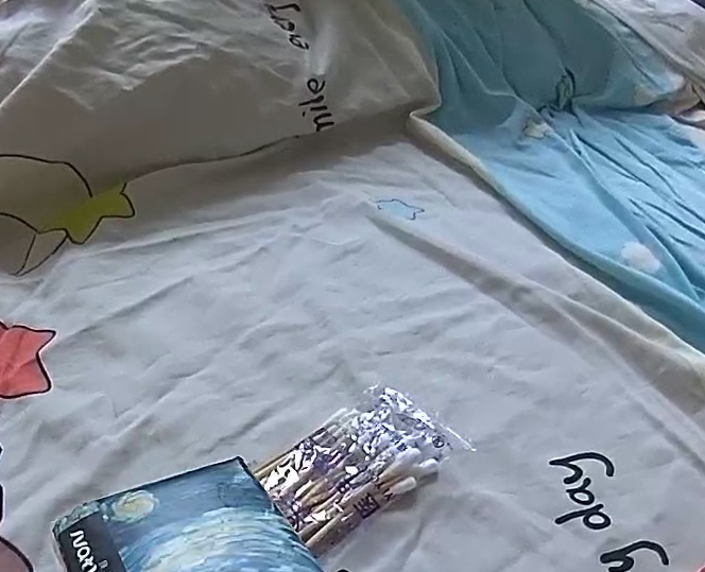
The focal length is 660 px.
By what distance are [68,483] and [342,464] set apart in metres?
0.13

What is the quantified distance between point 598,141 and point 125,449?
468 mm

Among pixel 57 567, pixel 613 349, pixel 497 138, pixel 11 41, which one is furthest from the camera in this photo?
pixel 497 138

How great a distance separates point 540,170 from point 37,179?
1.210ft

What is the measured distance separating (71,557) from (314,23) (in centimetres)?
48.6

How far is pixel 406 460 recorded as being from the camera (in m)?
0.28

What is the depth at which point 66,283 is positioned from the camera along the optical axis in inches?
14.99

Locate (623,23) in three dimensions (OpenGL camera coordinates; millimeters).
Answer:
(294, 295, -624)

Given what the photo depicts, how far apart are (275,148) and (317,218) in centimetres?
8.4

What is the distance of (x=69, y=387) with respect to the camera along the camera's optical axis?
32.0cm

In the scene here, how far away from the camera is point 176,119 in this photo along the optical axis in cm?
44.4

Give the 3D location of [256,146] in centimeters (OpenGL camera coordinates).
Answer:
(-6.7, 10.5, -47.7)

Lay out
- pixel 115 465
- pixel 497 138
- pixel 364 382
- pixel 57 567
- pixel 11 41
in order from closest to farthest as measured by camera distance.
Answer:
pixel 57 567, pixel 115 465, pixel 364 382, pixel 11 41, pixel 497 138

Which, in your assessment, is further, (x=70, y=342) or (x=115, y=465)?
(x=70, y=342)

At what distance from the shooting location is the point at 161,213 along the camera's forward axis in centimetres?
43.6

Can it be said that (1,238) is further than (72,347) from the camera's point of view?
Yes

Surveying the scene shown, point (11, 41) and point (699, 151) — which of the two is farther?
point (699, 151)

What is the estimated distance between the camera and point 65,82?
408 mm

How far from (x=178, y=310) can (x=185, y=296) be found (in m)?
0.01

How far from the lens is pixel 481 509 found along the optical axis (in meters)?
0.27

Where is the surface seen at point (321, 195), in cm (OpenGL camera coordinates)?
(-2.0, 6.3, -45.5)

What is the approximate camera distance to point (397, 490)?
10.61 inches

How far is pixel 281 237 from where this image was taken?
41.7 centimetres
